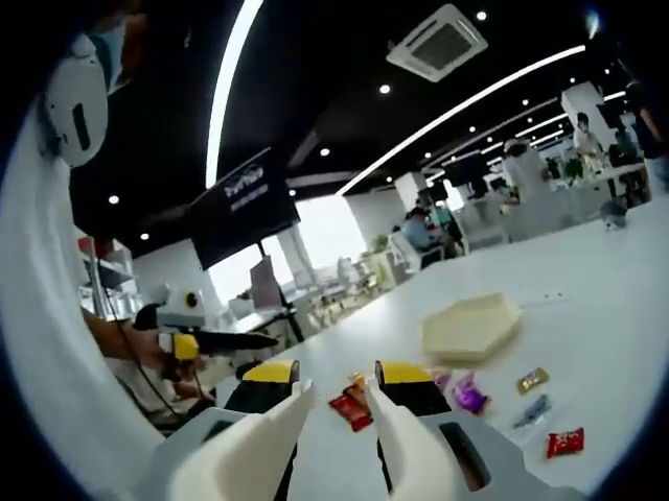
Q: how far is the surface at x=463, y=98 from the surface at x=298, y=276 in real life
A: Just about 490.9 cm.
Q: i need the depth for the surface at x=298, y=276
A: Roughly 479.6 cm.
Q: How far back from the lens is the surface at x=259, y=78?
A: About 161.9 cm.
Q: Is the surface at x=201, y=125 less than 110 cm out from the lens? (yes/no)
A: no
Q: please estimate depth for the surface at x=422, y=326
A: I'd say 42.2 cm.
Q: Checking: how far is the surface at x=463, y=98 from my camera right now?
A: The depth is 264.2 cm.
